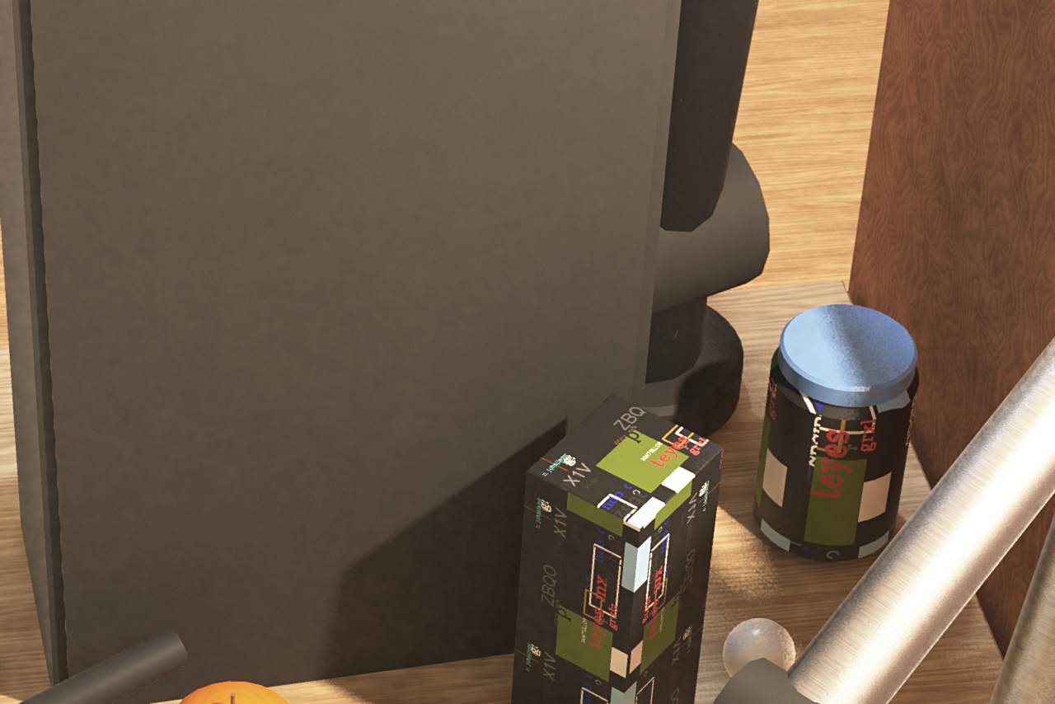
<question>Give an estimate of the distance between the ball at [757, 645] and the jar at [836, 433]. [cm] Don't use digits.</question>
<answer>Thirteen centimetres</answer>
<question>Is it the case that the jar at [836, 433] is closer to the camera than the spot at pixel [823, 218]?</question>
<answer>Yes</answer>
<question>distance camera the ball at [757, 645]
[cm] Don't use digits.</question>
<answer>One hundred seventy-five centimetres</answer>
